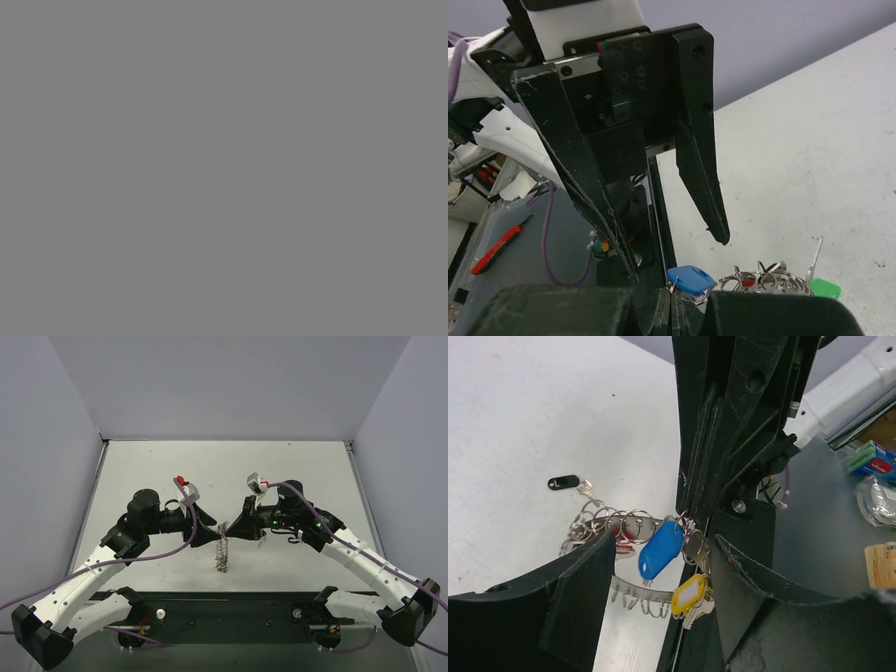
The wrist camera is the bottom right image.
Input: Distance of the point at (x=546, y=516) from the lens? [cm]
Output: Maybe 40 centimetres.
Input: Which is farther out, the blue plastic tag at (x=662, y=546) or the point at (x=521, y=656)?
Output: The farther one is the blue plastic tag at (x=662, y=546).
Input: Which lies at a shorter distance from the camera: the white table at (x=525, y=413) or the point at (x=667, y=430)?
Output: The white table at (x=525, y=413) is in front.
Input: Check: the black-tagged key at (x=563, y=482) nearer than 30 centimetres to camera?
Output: No.
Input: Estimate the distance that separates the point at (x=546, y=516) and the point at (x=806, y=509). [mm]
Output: I'd say 522 millimetres.
